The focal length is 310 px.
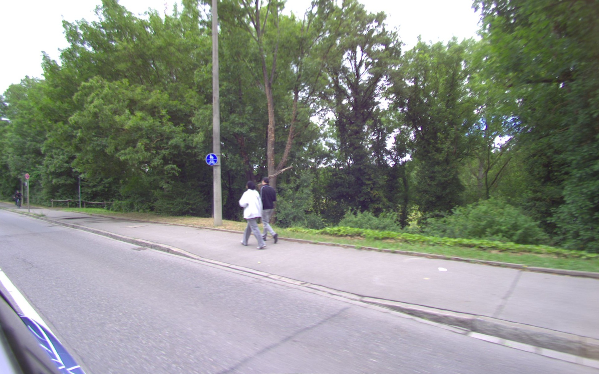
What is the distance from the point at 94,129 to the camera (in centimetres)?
1409

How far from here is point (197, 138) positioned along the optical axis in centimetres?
1421

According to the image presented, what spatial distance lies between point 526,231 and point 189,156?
46.0 ft

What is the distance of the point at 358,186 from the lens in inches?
876

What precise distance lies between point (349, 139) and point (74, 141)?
15.4 metres

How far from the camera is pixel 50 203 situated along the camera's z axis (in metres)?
31.7

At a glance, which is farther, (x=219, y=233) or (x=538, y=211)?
(x=538, y=211)

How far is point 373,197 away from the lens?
20117 millimetres

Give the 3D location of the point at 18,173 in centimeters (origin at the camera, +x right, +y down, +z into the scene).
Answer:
(-3271, -140, 3679)

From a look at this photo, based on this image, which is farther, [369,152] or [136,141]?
[369,152]

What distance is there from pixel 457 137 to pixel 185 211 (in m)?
17.6

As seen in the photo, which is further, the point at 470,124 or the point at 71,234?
the point at 470,124

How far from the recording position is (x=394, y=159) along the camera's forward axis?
28.2 meters

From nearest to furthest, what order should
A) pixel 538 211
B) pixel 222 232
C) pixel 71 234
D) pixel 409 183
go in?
pixel 222 232 < pixel 71 234 < pixel 538 211 < pixel 409 183

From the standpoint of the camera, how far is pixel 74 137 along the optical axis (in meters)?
15.4

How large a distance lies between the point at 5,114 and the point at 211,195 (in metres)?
45.9

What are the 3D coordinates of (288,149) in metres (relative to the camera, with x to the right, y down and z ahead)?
(-0.32, -1.82, 15.99)

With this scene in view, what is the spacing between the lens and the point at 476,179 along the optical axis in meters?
35.8

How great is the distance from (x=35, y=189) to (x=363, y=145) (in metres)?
36.1

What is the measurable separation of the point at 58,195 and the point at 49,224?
18.0 m

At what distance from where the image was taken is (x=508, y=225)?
29.4 ft

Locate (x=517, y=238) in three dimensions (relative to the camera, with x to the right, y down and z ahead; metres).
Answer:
(6.34, 1.45, 8.87)

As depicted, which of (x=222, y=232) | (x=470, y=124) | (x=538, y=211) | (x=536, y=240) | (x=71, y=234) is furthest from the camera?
(x=470, y=124)
